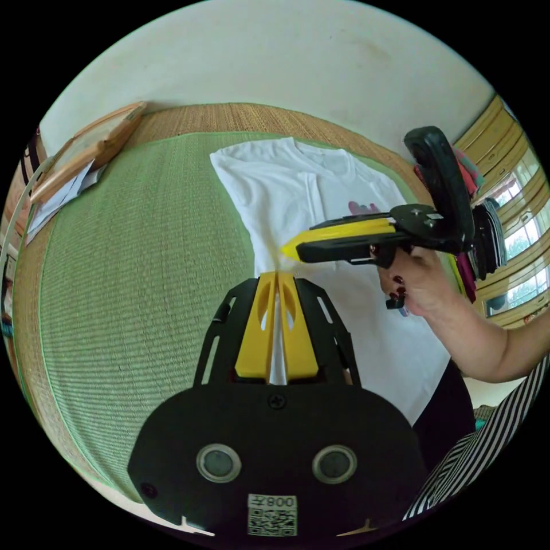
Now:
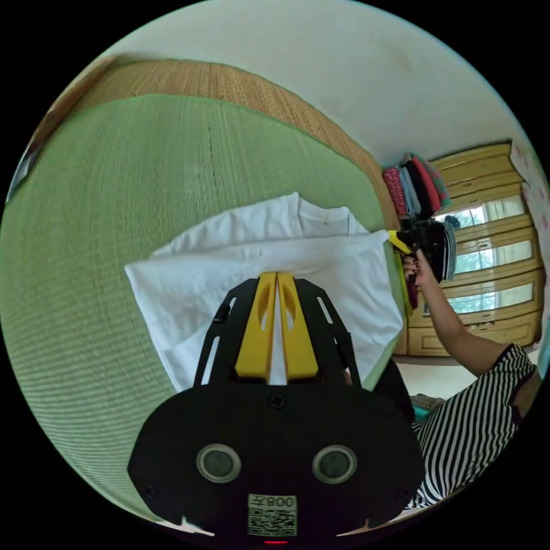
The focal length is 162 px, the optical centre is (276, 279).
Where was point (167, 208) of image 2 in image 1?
[220, 201]
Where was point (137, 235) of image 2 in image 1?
[198, 218]
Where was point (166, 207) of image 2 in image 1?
[219, 201]
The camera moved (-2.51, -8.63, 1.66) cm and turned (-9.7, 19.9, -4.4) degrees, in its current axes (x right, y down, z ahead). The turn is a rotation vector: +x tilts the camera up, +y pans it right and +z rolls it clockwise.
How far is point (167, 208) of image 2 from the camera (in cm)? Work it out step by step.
Match in image 1: (220, 201)
Lens distortion: too large to triangulate
Depth by eye ≈ 14.6 cm
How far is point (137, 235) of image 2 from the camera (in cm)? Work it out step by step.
Match in image 1: (198, 218)
Lens distortion: too large to triangulate
Depth by eye ≈ 12.6 cm
